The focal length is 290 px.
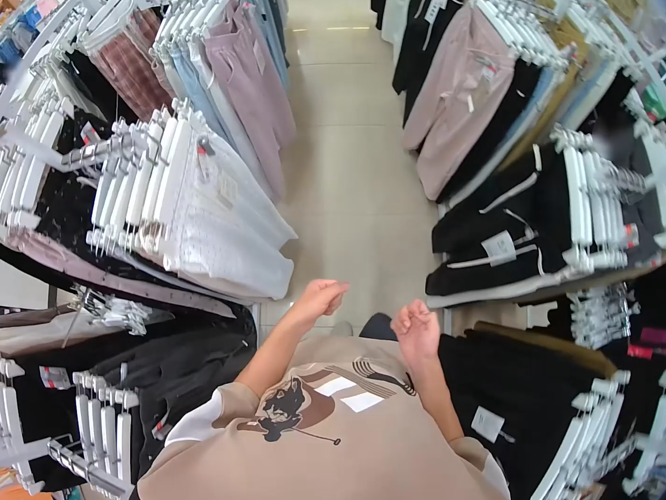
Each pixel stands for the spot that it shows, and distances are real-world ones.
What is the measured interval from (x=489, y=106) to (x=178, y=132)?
877 mm

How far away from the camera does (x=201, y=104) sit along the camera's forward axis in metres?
0.755

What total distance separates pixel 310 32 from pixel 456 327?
2.419 meters

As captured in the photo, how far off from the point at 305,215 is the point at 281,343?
1.269 meters

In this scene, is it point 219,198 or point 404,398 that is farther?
point 219,198

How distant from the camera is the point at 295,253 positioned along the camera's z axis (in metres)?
1.577

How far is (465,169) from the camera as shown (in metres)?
1.216

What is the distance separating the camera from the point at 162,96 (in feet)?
2.645

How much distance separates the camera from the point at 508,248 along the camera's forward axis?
0.632 meters

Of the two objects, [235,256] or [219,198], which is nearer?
[219,198]

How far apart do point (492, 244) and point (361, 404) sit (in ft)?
1.966

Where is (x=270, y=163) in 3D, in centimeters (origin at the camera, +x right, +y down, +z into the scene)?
(-26.6, -37.7, 119.9)

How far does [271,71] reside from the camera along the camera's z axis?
1009mm

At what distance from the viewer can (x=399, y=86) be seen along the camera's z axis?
155.7cm

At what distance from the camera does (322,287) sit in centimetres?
50.0

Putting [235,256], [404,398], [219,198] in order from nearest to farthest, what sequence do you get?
[404,398] < [219,198] < [235,256]

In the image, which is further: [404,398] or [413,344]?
[413,344]

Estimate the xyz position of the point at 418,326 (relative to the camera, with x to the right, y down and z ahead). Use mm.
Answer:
(163, 142, 514)

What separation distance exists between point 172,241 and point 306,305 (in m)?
0.254

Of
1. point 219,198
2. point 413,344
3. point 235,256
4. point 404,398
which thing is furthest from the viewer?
point 235,256

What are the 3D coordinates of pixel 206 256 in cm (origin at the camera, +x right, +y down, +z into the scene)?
(-24.9, 1.3, 53.2)

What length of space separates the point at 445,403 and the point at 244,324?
110.6cm

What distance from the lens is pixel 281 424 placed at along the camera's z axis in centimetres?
26.4
